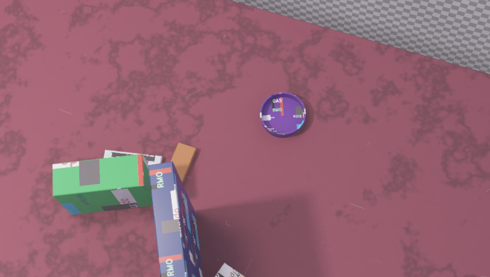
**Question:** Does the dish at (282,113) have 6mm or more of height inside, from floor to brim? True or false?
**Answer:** true

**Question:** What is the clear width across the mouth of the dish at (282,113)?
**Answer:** 53mm

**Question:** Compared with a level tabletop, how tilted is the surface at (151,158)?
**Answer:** 0 deg

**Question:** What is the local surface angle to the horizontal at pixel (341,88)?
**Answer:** 0 deg

